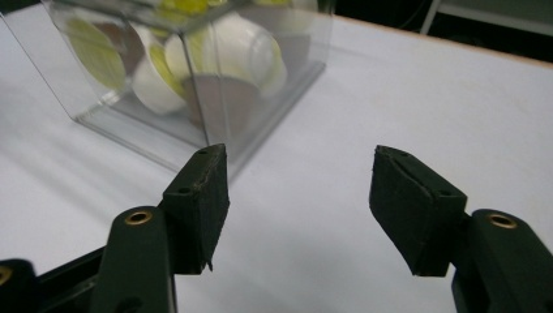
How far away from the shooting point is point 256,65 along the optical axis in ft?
0.571

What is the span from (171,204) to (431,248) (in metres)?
0.069

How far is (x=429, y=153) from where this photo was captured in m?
0.221

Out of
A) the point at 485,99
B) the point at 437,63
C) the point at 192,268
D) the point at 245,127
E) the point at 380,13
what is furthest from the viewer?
the point at 380,13

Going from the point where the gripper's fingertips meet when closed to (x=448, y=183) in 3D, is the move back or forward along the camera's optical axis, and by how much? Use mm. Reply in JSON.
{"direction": "back", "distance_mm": 36}

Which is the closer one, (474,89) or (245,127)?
(245,127)

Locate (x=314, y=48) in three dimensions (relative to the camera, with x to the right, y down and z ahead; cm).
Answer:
(3.5, -9.7, 25.5)

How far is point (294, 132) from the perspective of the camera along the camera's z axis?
0.765 feet

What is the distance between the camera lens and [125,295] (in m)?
0.048

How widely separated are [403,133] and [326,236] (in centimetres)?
11.8

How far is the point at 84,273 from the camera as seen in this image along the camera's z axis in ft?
0.208

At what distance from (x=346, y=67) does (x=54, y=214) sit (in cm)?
28.1

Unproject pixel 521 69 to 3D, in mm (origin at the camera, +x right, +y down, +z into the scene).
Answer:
(266, -94, 306)

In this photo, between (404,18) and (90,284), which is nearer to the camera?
(90,284)

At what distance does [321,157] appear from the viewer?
216 millimetres

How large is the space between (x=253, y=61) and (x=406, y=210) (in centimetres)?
12.4

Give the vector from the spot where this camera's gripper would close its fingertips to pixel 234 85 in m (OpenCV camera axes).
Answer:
(-0.032, -0.046, 0.046)

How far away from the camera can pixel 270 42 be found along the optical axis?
179 mm

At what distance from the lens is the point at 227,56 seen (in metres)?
0.144

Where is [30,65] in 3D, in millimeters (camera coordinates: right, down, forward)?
(-255, -94, 292)

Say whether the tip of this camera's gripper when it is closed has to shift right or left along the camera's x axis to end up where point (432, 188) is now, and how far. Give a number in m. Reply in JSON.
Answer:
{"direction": "right", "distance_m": 0.032}

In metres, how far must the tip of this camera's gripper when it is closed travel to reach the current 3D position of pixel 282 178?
0.090

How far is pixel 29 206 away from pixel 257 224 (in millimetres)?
148

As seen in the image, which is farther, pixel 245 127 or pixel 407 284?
pixel 245 127

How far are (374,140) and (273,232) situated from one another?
0.379 ft

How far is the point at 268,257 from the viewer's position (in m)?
0.163

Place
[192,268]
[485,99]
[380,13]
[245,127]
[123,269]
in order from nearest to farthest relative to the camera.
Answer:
[123,269]
[192,268]
[245,127]
[485,99]
[380,13]
